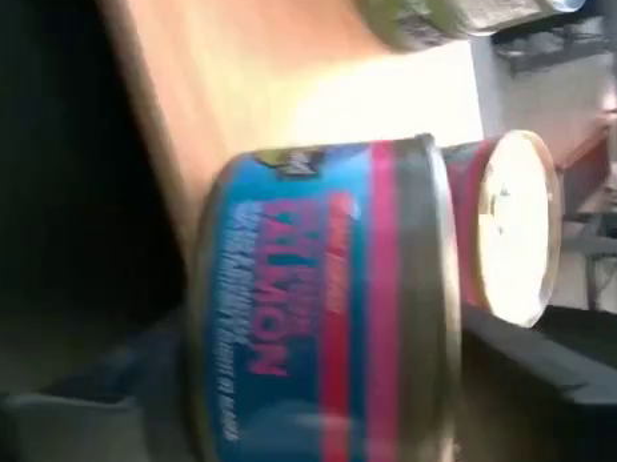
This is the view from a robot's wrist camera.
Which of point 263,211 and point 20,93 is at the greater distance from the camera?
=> Point 20,93.
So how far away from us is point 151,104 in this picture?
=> 11.7 centimeters.
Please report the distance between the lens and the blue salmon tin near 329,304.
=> 7.5 centimeters.
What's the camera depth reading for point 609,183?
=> 389.7 centimeters.
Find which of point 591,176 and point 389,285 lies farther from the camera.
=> Point 591,176.
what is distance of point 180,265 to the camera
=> 17.3 centimeters.
